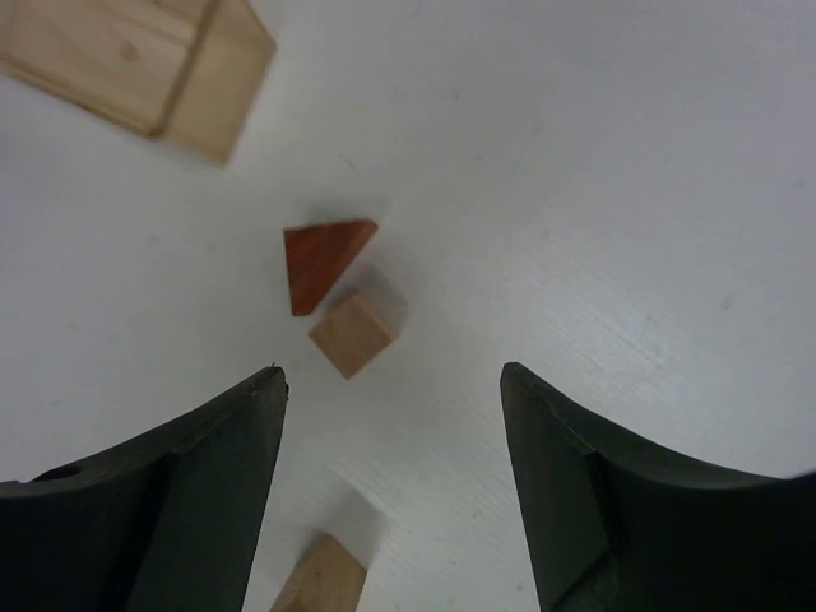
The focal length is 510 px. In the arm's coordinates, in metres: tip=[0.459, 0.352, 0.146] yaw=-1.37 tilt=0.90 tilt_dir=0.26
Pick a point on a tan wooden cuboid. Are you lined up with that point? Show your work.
Tan wooden cuboid: at (60, 45)
Spot straight below the gripper: (418, 351)
Gap right in the picture ≈ -0.195 m
Gap up in the picture ≈ 0.168 m
Picture right, in the arm's axes = (cos(yaw), sin(yaw)) = (cos(-1.37), sin(-1.37)) = (0.199, -0.980)
Picture up, in the arm's axes = (-sin(yaw), cos(yaw)) = (0.980, 0.199)
Move = gap right · picture right + gap up · picture up = -0.195 · (0.199, -0.980) + 0.168 · (0.980, 0.199) = (0.126, 0.225) m
Goal = tip + move = (0.459, 0.352) + (0.126, 0.225) = (0.585, 0.577) m
Distance to move = √(0.126² + 0.225²) = 0.258 m
Lined up (within 0.02 m)? 0.258 ≥ 0.02, so no
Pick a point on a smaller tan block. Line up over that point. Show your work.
Smaller tan block: at (352, 334)
Spot straight below the gripper: (418, 351)
Gap right in the picture ≈ -0.029 m
Gap up in the picture ≈ 0.009 m
Picture right, in the arm's axes = (cos(yaw), sin(yaw)) = (cos(-1.37), sin(-1.37)) = (0.199, -0.980)
Picture up, in the arm's axes = (-sin(yaw), cos(yaw)) = (0.980, 0.199)
Move = gap right · picture right + gap up · picture up = -0.029 · (0.199, -0.980) + 0.009 · (0.980, 0.199) = (0.003, 0.030) m
Goal = tip + move = (0.459, 0.352) + (0.003, 0.030) = (0.462, 0.382) m
Distance to move = √(0.003² + 0.030²) = 0.030 m
Lined up to begin with (within 0.02 m)? 0.030 ≥ 0.02, so no
